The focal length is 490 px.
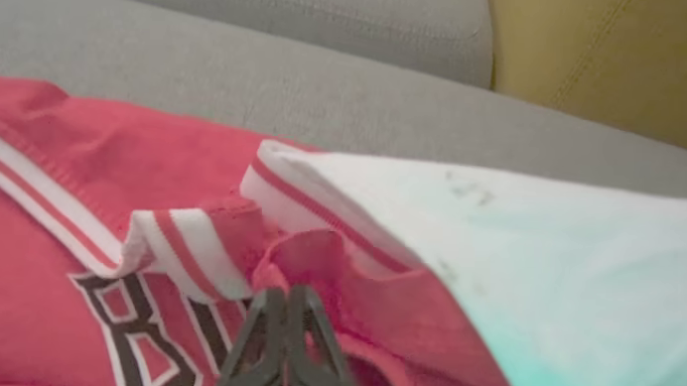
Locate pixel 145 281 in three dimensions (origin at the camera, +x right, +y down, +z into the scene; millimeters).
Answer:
(-55, 24, 130)

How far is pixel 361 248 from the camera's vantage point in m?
0.12

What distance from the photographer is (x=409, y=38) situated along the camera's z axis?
0.49 m

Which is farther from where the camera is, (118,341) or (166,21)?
(166,21)

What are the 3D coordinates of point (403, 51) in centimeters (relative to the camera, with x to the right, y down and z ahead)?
(5.3, -12.9, 48.6)

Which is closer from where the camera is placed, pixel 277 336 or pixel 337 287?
pixel 277 336

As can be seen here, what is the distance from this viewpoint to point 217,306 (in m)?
0.13

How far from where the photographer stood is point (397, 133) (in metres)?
0.26

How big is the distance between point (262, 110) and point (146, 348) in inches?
5.97

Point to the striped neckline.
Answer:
(199, 247)

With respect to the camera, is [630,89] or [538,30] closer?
[630,89]

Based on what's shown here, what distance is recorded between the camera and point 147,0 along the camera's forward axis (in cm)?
46.0

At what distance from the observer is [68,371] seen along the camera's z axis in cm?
10.6

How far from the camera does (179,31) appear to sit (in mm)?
298

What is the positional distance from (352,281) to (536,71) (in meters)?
0.43

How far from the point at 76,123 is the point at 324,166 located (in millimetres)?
101

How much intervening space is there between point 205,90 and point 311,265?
0.514 ft

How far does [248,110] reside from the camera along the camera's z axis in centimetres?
24.1
